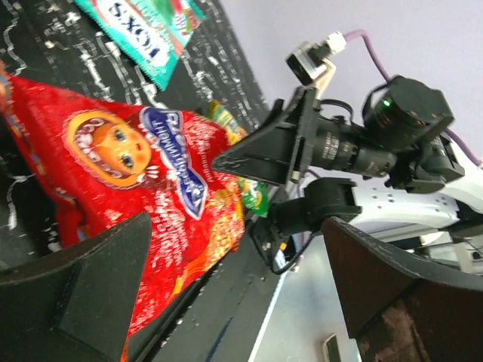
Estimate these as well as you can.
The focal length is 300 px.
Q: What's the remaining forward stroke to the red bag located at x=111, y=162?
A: approx. 71mm
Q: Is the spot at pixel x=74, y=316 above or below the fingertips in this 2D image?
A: below
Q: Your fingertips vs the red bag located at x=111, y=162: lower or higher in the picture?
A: lower
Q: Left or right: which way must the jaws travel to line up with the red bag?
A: left
